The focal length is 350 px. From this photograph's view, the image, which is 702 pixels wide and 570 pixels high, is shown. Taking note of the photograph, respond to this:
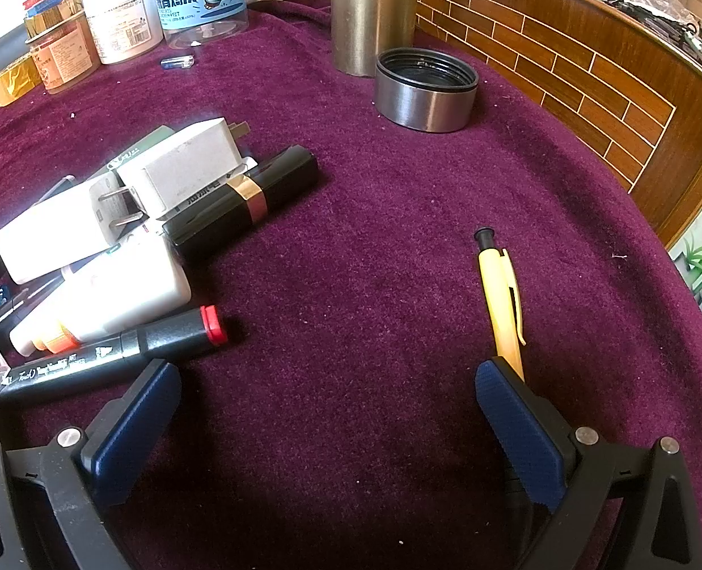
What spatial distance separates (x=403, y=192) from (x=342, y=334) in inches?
3.05

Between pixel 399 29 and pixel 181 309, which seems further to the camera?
pixel 399 29

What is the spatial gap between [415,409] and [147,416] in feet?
0.267

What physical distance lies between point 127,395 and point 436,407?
0.310 feet

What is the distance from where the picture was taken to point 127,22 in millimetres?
237

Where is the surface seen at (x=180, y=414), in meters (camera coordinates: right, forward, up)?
(-0.056, 0.102, -0.045)

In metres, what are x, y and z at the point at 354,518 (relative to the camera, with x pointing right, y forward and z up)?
(0.002, 0.088, -0.071)

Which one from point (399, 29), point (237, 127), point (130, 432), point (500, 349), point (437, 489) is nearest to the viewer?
point (130, 432)

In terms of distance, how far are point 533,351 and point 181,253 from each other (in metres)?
0.141

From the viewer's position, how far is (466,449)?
0.101 metres

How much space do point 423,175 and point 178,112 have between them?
171mm

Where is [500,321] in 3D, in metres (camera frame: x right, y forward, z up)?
(0.056, 0.122, -0.014)

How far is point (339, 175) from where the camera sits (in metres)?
0.165

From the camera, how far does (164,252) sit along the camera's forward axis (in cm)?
10.6

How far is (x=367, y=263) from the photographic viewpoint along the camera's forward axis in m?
0.138

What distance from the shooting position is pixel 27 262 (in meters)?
0.101

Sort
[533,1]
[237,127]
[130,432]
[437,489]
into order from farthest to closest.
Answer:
1. [533,1]
2. [237,127]
3. [437,489]
4. [130,432]

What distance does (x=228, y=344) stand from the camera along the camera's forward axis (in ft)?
0.383

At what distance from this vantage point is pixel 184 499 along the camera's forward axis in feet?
0.284

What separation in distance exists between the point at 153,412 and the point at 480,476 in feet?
0.333

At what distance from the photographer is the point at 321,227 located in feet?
0.482

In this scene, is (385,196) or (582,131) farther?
(582,131)

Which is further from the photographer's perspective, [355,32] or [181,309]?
[355,32]
